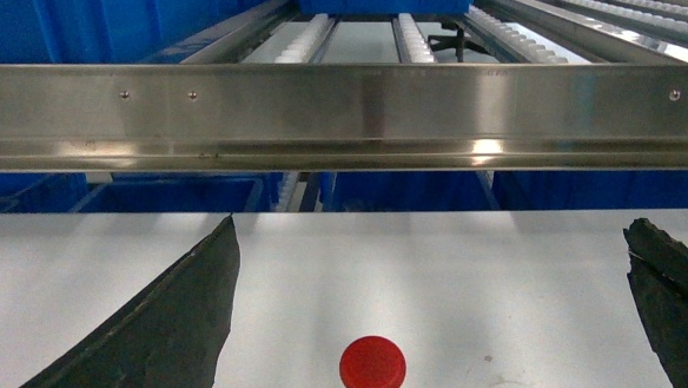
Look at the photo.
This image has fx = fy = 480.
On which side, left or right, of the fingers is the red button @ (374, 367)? left
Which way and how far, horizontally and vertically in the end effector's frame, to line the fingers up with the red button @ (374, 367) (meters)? left: 0.016 m / down: 0.178 m
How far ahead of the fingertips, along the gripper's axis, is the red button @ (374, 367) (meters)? ~0.091 m
